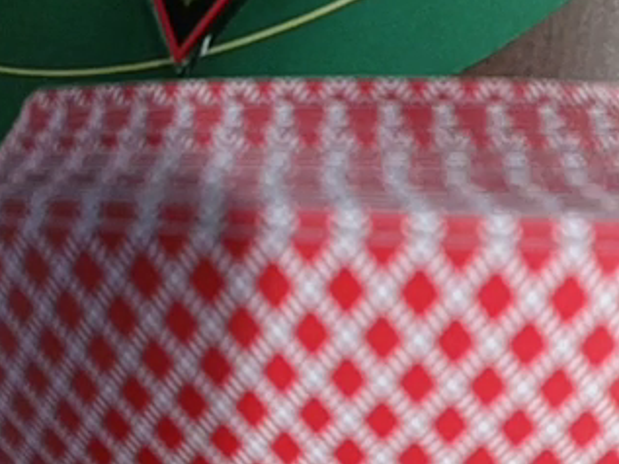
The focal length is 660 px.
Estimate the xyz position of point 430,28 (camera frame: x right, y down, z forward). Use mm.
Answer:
(37, -63, 193)

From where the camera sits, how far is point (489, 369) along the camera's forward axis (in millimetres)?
34

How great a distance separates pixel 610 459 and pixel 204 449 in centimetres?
2.5

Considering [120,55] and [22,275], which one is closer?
[22,275]

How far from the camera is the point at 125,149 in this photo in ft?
0.140

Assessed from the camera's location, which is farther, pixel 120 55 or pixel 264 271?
pixel 120 55

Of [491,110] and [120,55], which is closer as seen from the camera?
[491,110]

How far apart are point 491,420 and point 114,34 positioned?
0.667 ft

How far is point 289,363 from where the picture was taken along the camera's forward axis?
0.036 metres

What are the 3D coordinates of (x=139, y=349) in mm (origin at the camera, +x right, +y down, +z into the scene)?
(-10, 7, 38)

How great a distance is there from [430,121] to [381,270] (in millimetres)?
14

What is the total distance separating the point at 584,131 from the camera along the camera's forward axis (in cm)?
4.0

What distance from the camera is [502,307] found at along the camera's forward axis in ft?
0.108

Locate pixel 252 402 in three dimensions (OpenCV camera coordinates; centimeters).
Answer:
(-0.3, 1.0, 3.8)

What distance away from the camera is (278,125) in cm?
4.3

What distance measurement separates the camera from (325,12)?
196 mm

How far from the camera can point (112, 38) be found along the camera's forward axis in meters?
0.208

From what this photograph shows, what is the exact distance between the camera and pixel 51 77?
0.704 feet

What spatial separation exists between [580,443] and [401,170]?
0.019m
